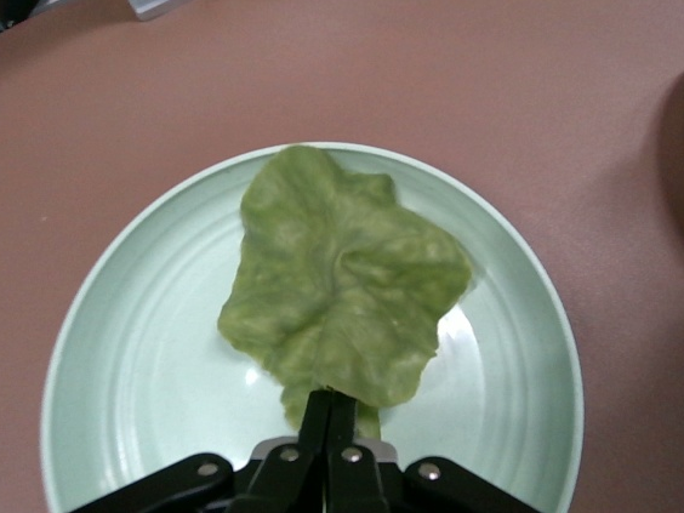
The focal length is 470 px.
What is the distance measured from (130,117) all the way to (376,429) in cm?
20.1

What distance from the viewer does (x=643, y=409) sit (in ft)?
0.598

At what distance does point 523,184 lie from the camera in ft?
0.727

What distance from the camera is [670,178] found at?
0.218 metres

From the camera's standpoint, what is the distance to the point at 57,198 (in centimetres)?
23.6

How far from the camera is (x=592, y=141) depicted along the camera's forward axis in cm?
22.8

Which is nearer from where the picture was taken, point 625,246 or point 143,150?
point 625,246

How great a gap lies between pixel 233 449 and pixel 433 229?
114mm

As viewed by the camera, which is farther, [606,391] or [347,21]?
[347,21]

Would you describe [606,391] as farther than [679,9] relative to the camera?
No

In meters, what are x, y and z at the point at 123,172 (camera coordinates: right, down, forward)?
(-0.109, -0.042, 0.239)

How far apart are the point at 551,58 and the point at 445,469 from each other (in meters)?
0.228

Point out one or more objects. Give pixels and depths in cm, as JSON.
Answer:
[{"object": "lettuce", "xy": [340, 289], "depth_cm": 17.4}, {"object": "mint plate", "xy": [129, 374], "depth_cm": 19.2}]

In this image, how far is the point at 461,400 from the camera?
0.182 meters

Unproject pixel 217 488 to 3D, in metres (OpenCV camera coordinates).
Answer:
(-0.028, 0.053, 0.107)

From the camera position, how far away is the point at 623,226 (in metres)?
0.211

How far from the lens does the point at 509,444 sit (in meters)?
0.170

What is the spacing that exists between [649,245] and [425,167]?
0.110m
